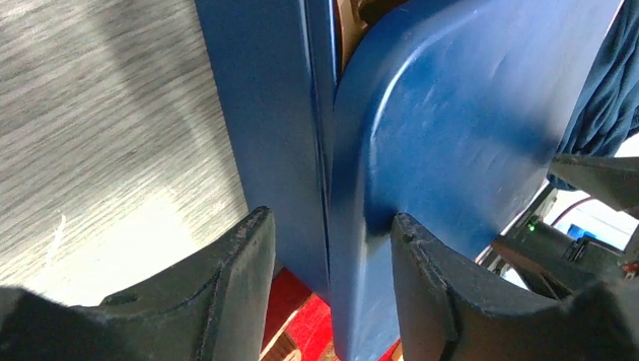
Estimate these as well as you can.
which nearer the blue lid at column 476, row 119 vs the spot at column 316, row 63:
the spot at column 316, row 63
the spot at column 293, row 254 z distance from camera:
18.3 cm
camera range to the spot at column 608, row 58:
42.7 cm
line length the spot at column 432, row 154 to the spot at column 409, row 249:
4.8 cm
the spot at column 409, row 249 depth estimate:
10.2 cm
